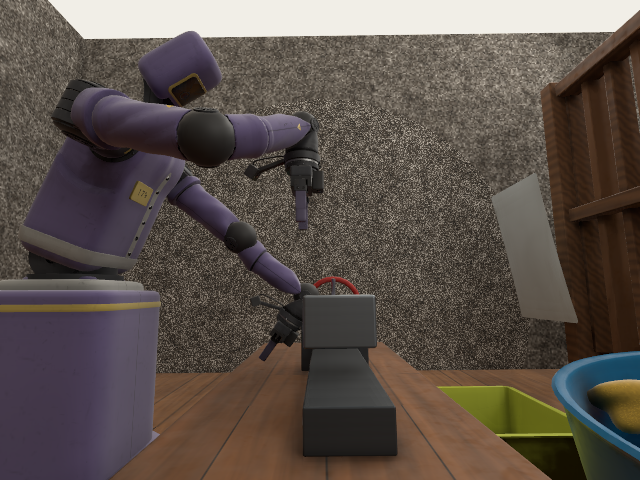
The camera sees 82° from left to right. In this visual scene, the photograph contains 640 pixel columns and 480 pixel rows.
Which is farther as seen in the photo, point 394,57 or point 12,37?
point 394,57

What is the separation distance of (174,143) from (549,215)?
269.6cm

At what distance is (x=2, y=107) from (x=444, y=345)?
2.960 meters

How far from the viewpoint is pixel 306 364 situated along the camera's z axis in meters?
0.979

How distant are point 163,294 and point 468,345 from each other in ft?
6.731

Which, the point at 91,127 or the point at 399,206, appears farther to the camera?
the point at 399,206

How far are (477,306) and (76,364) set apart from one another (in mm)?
2363

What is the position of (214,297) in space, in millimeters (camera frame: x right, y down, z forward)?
(-707, 385, 2469)

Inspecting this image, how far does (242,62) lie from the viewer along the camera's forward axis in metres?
2.714

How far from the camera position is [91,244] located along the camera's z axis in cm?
66.6

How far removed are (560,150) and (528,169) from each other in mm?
491

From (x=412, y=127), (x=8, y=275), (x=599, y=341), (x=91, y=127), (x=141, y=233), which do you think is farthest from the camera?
(x=412, y=127)

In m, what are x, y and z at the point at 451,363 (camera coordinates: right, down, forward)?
(0.857, 0.805, 2.402)

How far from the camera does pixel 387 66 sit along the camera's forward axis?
2.705m

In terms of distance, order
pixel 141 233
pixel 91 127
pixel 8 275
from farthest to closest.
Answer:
pixel 8 275 > pixel 141 233 > pixel 91 127

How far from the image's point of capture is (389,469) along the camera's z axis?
42.9cm

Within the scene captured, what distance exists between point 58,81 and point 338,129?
6.273 feet

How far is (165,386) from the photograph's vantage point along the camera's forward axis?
6.738 ft

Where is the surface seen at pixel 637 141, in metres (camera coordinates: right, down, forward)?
(1.512, -0.469, 1.755)

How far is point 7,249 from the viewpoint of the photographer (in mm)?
2053

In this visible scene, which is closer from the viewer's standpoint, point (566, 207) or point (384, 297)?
point (566, 207)

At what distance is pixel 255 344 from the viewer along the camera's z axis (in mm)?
2424

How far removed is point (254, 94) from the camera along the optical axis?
267.7cm
